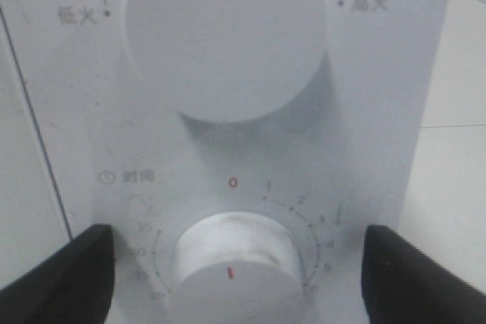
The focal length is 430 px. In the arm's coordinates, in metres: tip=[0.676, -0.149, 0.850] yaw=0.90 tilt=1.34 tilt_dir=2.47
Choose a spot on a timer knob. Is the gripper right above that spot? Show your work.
Timer knob: at (238, 273)
Spot straight below the gripper: (239, 254)
Gap right in the picture ~ -0.001 m
Gap up in the picture ~ -0.011 m
Picture right, in the arm's axes = (cos(yaw), sin(yaw)) = (cos(0.90), sin(0.90)) = (0.622, 0.783)
Picture up, in the arm's axes = (-sin(yaw), cos(yaw)) = (-0.783, 0.622)
Move = gap right * picture right + gap up * picture up = -0.001 * (0.622, 0.783) + (-0.011) * (-0.783, 0.622) = (0.008, -0.008) m
Target = tip + move = (0.676, -0.149) + (0.008, -0.008) = (0.684, -0.157) m
Length of the move = sqrt(0.008**2 + (-0.008)**2) = 0.011 m
Lined up (within 0.02 m)? 0.011 < 0.02, so yes
